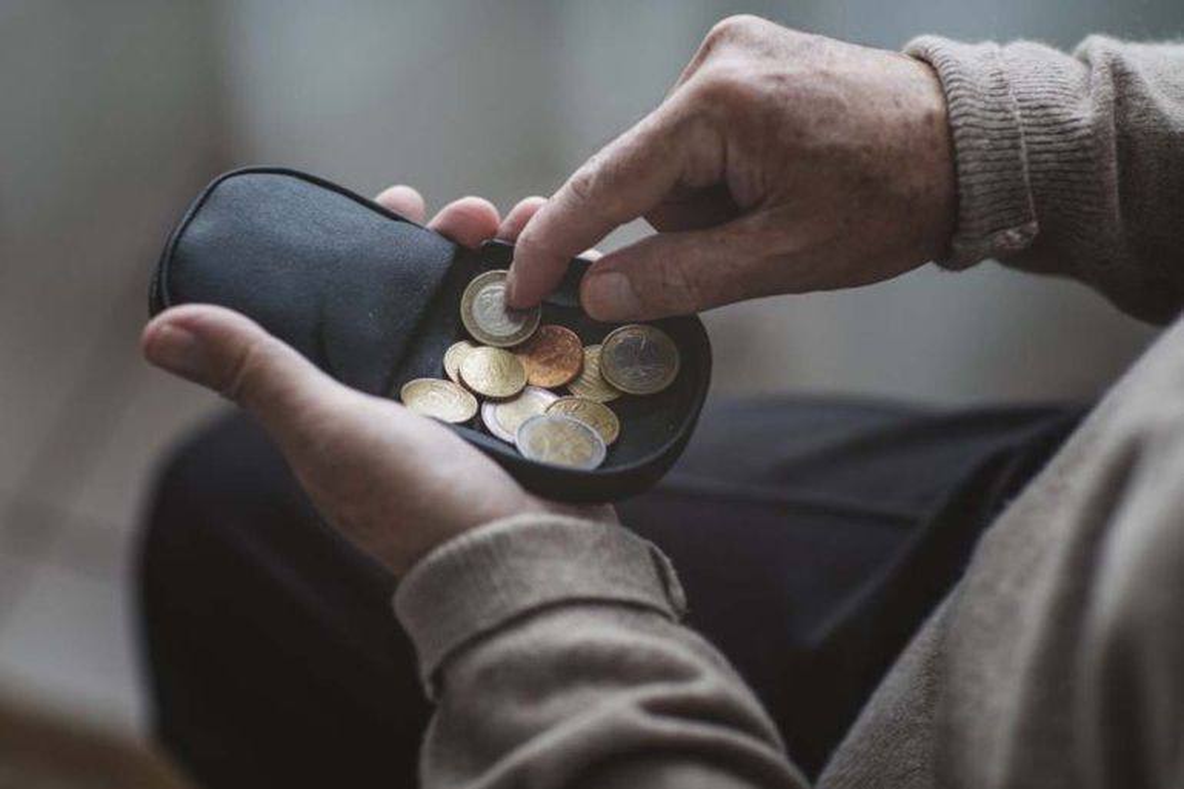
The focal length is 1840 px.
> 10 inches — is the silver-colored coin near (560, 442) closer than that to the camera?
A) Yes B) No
B) No
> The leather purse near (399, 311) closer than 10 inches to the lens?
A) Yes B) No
B) No
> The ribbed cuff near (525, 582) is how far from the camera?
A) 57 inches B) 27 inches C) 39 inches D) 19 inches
D) 19 inches
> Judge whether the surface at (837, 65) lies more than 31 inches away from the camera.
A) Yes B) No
B) No
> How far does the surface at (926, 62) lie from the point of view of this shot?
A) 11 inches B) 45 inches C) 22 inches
C) 22 inches
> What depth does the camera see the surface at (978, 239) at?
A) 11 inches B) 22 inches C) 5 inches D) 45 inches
B) 22 inches
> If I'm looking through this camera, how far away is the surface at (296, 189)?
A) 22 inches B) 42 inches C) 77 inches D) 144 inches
A) 22 inches
